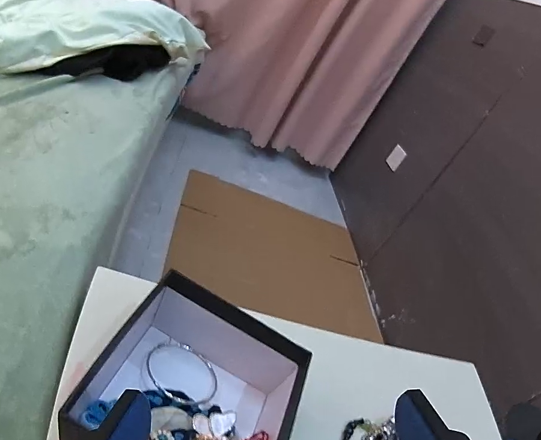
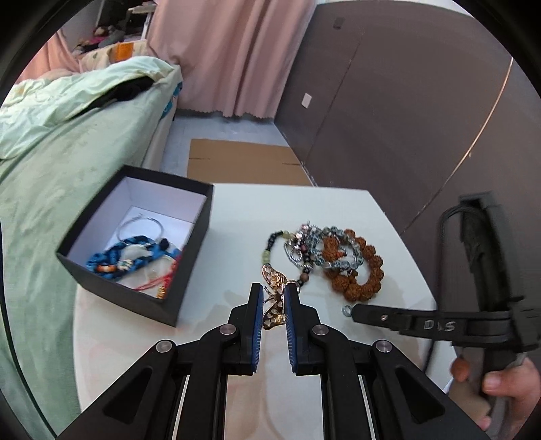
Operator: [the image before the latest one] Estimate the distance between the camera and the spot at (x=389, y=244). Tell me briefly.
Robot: Around 1.202m.
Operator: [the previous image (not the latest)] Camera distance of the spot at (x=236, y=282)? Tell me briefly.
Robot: Somewhere near 0.964m.
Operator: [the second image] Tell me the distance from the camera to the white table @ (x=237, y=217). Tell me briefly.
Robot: About 0.236m.
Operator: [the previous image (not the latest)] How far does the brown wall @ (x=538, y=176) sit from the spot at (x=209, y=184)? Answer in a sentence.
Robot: It comes to 1.022m.
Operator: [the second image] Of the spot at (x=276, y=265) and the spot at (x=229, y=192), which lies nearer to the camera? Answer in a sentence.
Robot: The nearer one is the spot at (x=276, y=265).
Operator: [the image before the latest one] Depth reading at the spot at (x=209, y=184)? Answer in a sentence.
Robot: It's about 1.282m away.
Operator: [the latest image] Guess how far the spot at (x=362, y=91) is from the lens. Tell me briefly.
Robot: Approximately 0.696m.
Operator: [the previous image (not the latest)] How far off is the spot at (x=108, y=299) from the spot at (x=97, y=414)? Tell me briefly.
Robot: Estimated: 0.097m.
